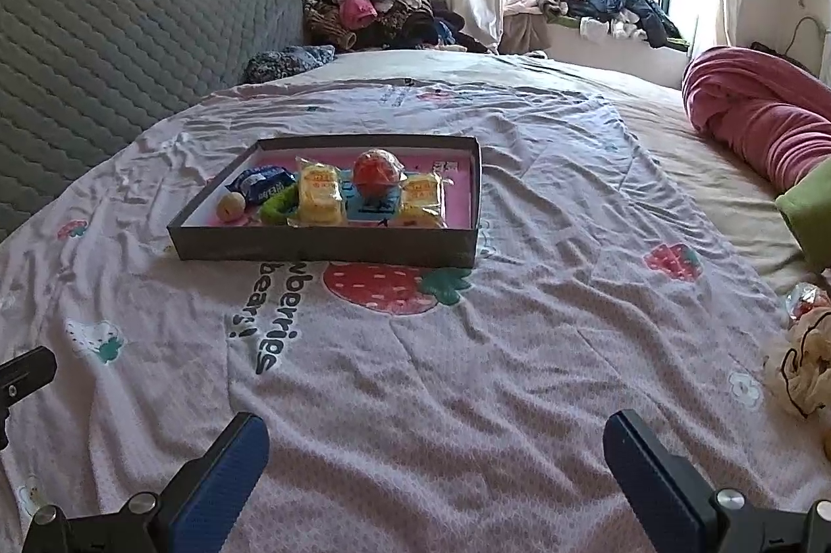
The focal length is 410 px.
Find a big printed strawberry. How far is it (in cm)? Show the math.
Location: (378, 287)
Edges: (325, 285), (424, 292)
Apparent size = sqrt((424 - 325)^2 + (292 - 285)^2) = 99 px
Real size ≈ 8.1 cm
Distance from the camera = focal length * real size / apparent size = 410 * 8.1 / 99 = 33.5 cm
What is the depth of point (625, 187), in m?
0.46
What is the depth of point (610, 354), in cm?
24.9
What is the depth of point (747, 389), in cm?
21.7
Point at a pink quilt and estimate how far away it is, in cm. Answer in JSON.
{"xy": [751, 100], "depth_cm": 55.2}
